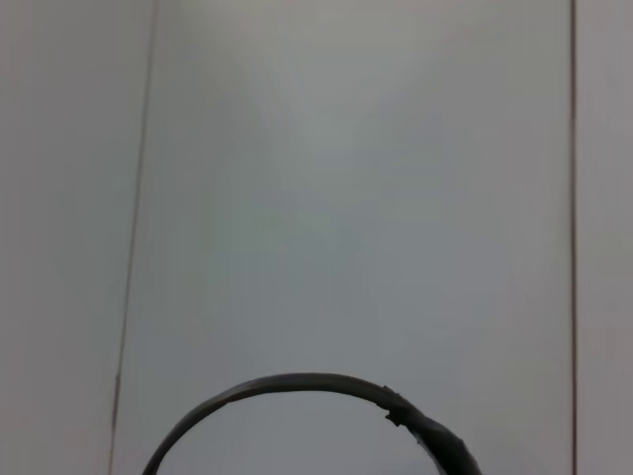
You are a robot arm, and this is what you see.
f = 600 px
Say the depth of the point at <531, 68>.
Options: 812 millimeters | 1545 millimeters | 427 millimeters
427 millimeters
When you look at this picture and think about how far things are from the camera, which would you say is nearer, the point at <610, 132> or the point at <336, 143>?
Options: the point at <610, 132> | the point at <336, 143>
the point at <610, 132>
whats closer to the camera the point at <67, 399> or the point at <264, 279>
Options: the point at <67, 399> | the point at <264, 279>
the point at <264, 279>
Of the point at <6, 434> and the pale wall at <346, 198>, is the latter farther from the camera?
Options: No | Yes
No
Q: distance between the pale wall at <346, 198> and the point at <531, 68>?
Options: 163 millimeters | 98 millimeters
163 millimeters
